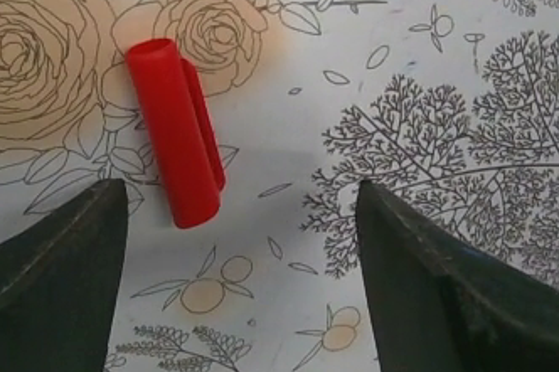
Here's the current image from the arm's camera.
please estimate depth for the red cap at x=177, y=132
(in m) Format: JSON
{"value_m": 0.14}

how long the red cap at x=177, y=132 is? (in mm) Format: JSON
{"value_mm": 42}

